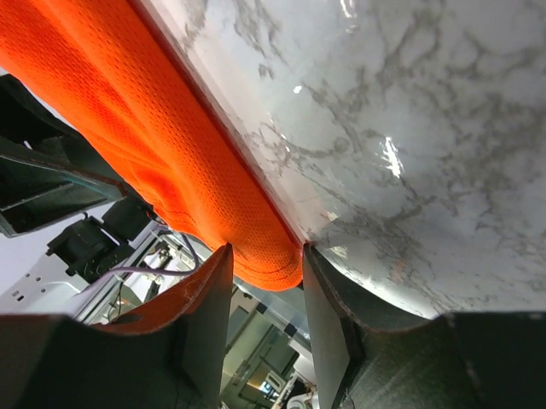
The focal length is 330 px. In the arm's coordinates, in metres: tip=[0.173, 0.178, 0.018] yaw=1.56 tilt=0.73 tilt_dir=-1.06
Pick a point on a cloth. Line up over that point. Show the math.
Cloth: pixel (207, 202)
Spot straight below the gripper: (267, 251)
Error right in the picture ≈ -0.022 m
Error up in the picture ≈ 0.035 m
Picture right, in the arm's axes = (cos(yaw), sin(yaw)) = (cos(1.56), sin(1.56)) = (0.011, 1.000)
Picture up, in the arm's axes = (-sin(yaw), cos(yaw)) = (-1.000, 0.011)
Move = error right * picture right + error up * picture up = -0.022 * (0.011, 1.000) + 0.035 * (-1.000, 0.011) = (-0.035, -0.022) m
Target = tip + move = (0.173, 0.178) + (-0.035, -0.022) = (0.138, 0.156) m
Length of the move = sqrt((-0.035)^2 + (-0.022)^2) = 0.041 m
Lined up before the move (within 0.02 m)? 0.041 >= 0.02, so no
